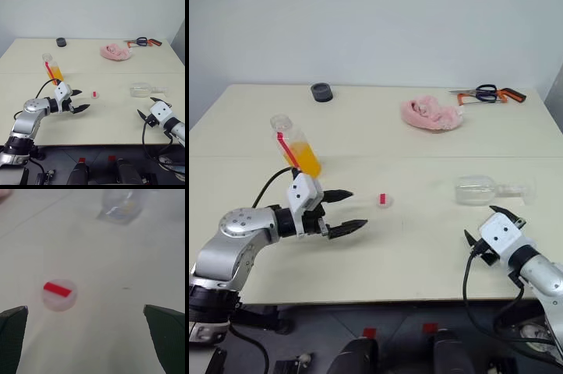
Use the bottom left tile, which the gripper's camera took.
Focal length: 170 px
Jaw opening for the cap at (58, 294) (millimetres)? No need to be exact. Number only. 35
